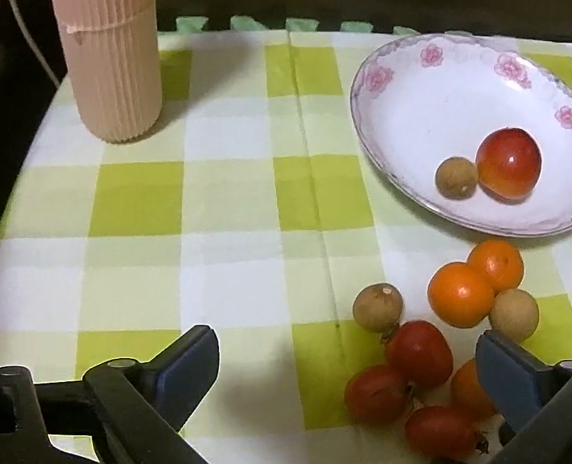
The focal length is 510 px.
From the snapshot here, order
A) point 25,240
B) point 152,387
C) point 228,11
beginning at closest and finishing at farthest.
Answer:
point 152,387, point 25,240, point 228,11

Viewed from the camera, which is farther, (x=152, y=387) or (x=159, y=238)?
(x=159, y=238)

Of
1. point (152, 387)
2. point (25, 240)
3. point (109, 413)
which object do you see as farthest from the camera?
point (25, 240)

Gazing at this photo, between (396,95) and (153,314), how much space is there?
0.214 meters

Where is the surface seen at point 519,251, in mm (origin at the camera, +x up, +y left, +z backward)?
(-13, -141, -287)

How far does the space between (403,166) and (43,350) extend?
231mm

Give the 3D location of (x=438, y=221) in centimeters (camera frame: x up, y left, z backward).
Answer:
(0.6, -9.1, -29.6)

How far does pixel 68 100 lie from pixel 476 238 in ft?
0.957

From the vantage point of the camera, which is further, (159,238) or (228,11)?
(228,11)

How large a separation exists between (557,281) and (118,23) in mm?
288

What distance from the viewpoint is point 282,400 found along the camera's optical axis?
23.2cm

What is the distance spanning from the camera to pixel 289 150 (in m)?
0.322

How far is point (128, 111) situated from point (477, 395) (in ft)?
0.813

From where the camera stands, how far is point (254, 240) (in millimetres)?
282

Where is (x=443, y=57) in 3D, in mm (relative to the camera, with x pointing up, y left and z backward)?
(131, -114, -352)

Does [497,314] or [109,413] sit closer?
[109,413]

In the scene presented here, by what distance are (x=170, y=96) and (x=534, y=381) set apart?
0.309m

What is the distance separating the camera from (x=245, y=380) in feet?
0.778

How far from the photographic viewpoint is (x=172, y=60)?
1.194ft

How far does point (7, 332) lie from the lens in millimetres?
237

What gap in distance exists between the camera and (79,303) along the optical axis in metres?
0.252

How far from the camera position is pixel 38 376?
0.226 m

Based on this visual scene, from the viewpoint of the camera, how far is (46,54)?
1.126 feet
